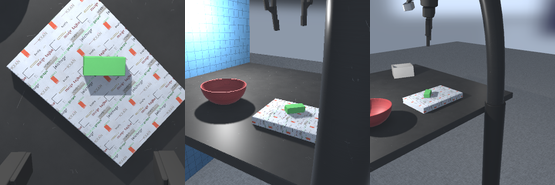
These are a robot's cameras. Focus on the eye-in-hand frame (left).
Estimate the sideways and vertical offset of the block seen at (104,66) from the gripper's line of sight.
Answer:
About 0.1cm to the right and 0.5cm up.
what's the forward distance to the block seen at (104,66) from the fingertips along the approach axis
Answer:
Around 23.0cm forward.
